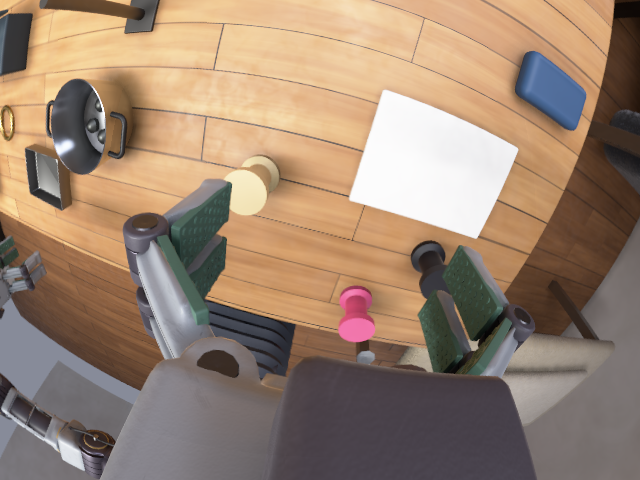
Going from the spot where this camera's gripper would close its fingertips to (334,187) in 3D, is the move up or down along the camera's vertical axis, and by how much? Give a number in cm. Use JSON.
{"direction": "up", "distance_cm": 9.5}

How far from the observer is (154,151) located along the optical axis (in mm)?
434

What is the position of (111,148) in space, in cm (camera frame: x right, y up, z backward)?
(-36.4, 16.0, -36.7)

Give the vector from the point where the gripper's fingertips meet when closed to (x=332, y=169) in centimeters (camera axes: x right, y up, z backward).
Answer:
(1.1, 12.2, -29.9)

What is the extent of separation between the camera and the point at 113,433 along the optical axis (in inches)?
103.50

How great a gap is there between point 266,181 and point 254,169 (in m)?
0.024

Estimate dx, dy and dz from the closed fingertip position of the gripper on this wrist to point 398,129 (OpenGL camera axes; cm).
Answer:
(11.1, 17.6, -25.0)

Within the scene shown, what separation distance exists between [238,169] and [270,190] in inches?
3.87

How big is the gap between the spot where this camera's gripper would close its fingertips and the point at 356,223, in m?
0.351

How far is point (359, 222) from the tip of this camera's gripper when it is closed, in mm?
351

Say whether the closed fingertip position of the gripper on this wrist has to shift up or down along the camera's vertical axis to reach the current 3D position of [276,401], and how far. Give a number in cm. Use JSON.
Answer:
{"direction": "down", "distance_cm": 1.9}

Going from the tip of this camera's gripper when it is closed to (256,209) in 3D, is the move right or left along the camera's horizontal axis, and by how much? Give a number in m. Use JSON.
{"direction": "left", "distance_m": 0.098}

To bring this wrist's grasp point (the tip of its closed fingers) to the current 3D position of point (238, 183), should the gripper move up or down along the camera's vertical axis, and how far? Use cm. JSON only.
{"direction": "up", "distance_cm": 8.6}

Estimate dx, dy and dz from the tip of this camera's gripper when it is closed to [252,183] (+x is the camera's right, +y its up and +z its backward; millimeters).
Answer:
(-100, 85, -224)

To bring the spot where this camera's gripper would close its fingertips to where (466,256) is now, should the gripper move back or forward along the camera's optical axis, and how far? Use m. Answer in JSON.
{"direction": "back", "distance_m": 0.018}

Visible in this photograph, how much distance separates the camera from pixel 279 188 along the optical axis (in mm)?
458

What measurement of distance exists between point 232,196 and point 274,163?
0.317 feet

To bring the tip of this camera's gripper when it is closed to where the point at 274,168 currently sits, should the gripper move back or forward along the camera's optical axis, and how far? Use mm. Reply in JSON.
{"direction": "forward", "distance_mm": 292}

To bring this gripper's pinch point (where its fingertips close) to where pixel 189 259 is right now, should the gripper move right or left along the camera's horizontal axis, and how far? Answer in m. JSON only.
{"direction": "left", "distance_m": 0.057}

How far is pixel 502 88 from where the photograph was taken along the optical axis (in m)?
0.333
